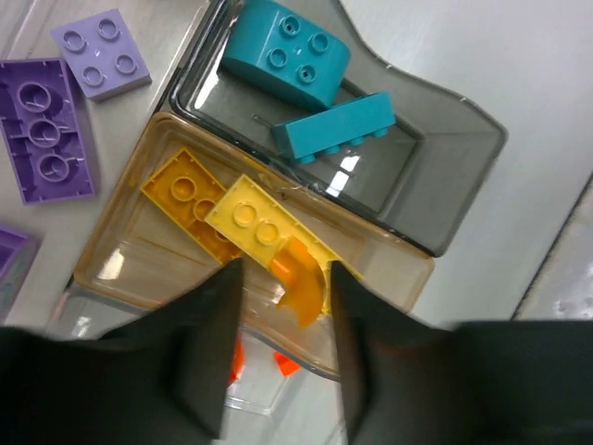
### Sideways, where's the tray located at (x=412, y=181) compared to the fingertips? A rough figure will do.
right: 8 cm

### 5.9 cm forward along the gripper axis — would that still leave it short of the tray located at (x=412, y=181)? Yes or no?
yes

